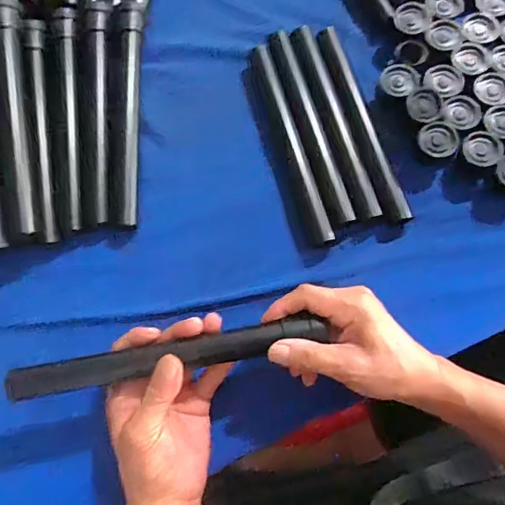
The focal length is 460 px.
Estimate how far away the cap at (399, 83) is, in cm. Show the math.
Edges: (378, 80), (421, 80)
True size ~ 4.2 cm
Size in the image = 421 - 378 = 43 px
Depth = focal length * true size / size in the image = 460 * 4.2 / 43 = 44.9 cm
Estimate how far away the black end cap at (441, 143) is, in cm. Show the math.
Edges: (416, 140), (460, 140)
True size ~ 4.1 cm
Size in the image = 460 - 416 = 44 px
Depth = focal length * true size / size in the image = 460 * 4.1 / 44 = 42.9 cm
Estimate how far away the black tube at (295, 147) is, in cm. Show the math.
Edges: (253, 49), (325, 245)
True size ~ 21.0 cm
Size in the image = sqrt((325 - 253)**2 + (245 - 49)**2) = 209 px
Depth = focal length * true size / size in the image = 460 * 21.0 / 209 = 46.2 cm
